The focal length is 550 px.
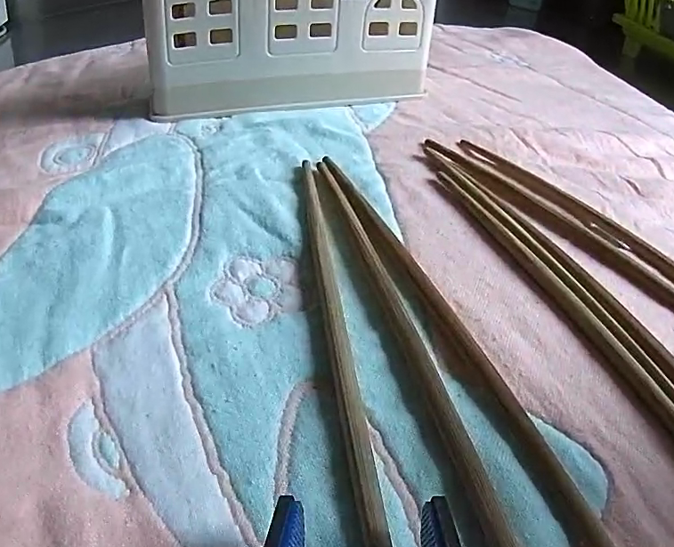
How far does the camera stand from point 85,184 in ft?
0.880

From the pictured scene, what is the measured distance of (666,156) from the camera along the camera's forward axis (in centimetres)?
35.4

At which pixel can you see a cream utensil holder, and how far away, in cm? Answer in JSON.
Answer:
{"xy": [282, 21], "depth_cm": 31.9}

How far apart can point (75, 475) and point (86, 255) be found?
109 mm

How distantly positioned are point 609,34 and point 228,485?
110.2 cm

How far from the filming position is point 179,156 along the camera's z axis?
293 millimetres

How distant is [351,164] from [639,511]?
21.7 centimetres

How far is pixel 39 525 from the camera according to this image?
0.405 feet

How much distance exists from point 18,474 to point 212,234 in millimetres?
129

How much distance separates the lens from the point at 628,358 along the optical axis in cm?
17.9

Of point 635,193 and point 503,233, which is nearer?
point 503,233

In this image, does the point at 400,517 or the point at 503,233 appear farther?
the point at 503,233

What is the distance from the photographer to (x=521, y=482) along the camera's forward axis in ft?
0.470

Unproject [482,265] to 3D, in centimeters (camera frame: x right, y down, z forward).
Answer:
(6.0, -0.4, 22.5)

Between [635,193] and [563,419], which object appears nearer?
[563,419]

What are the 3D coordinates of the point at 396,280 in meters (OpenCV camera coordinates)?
(0.023, 0.003, 0.214)

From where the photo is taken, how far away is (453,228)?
0.247 metres

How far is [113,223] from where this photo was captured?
0.787 feet
